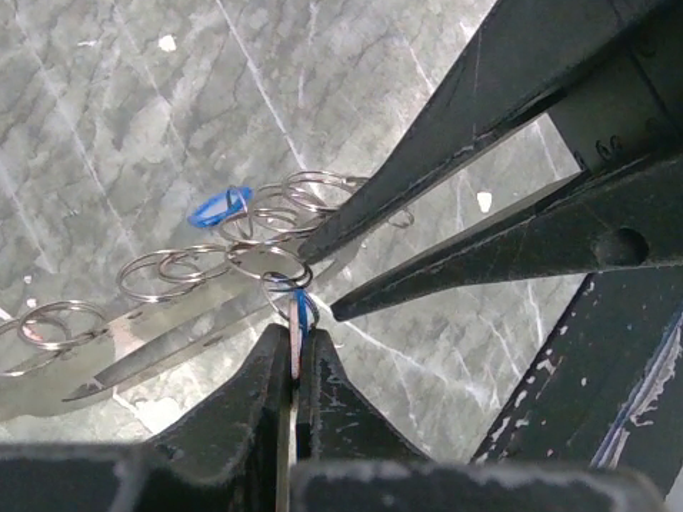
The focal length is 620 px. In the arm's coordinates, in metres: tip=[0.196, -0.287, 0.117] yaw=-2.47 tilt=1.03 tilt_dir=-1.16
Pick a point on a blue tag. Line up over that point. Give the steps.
Blue tag: pixel (229, 200)
Going straight down, the gripper lands at: (207, 329)
Offset right in the picture ≈ 0.005 m
Offset up in the picture ≈ 0.052 m
Picture right, in the arm's axes = (cos(yaw), sin(yaw)) = (cos(-2.47), sin(-2.47)) = (-0.783, -0.622)
Picture up, in the arm's axes = (-sin(yaw), cos(yaw)) = (0.622, -0.783)
Move = offset right * picture right + offset up * picture up = 0.005 * (-0.783, -0.622) + 0.052 * (0.622, -0.783) = (0.028, -0.044) m
Target = tip + move = (0.196, -0.287) + (0.028, -0.044) = (0.224, -0.331) m
Length of the move = sqrt(0.028^2 + (-0.044)^2) = 0.052 m
Lined up to begin with (within 0.02 m)? 0.052 >= 0.02, so no
